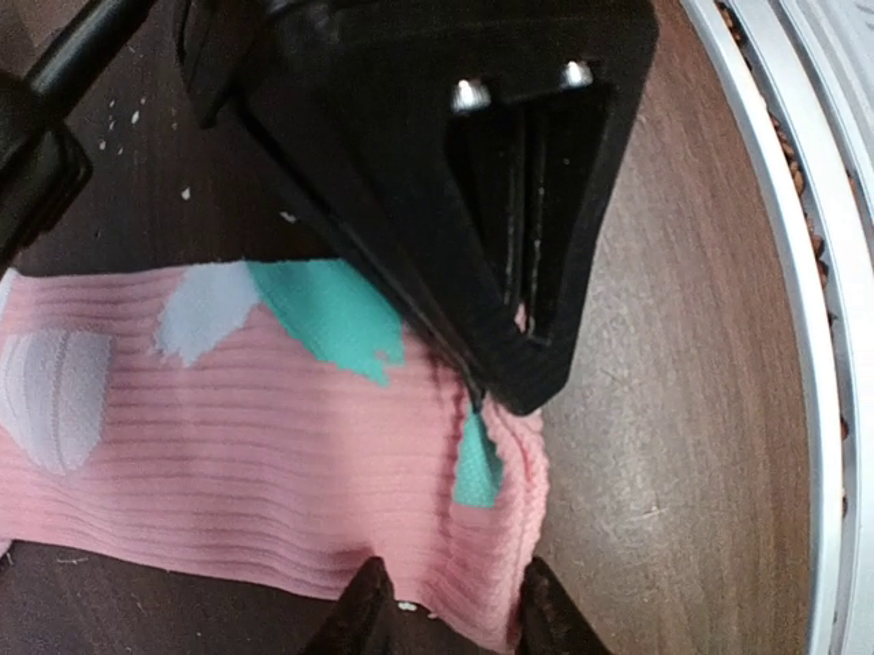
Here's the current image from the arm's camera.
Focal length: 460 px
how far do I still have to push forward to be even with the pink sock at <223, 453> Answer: 0.018 metres from the fingertips.
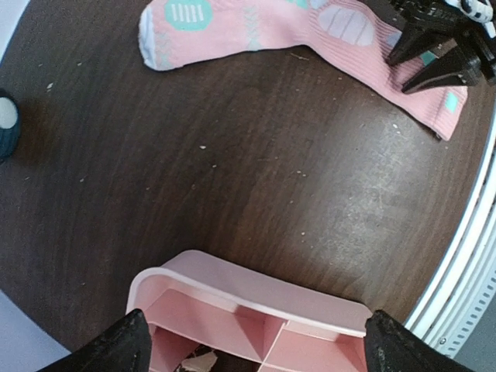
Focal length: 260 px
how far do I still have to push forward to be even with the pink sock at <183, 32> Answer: 0.205 metres from the fingertips.
